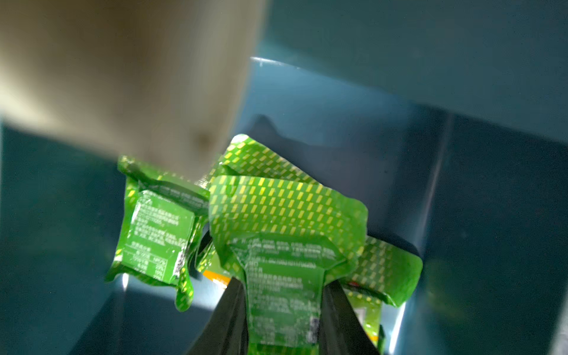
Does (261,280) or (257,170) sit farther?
(257,170)

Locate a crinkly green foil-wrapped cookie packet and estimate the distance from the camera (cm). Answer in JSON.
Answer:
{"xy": [285, 221], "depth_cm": 7.6}

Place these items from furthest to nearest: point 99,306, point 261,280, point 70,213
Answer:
point 99,306, point 70,213, point 261,280

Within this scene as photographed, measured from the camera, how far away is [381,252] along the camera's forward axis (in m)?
0.10

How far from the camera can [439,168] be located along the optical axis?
11.2cm

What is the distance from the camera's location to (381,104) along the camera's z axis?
0.12 meters

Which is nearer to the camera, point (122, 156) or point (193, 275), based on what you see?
point (122, 156)

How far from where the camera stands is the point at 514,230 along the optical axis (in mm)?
72

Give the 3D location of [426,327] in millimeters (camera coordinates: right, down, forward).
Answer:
(77, 76, 105)

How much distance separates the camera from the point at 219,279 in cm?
10.7

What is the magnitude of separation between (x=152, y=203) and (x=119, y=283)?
2.57 inches

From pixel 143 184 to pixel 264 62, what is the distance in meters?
0.09

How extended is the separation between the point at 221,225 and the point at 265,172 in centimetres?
3.6

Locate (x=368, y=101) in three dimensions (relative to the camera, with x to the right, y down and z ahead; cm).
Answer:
(5.2, -3.8, 11.6)

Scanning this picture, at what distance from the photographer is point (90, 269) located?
11.0 cm

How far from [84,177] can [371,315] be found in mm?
159

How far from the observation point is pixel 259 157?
107 millimetres

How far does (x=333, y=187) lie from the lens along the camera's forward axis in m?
0.12
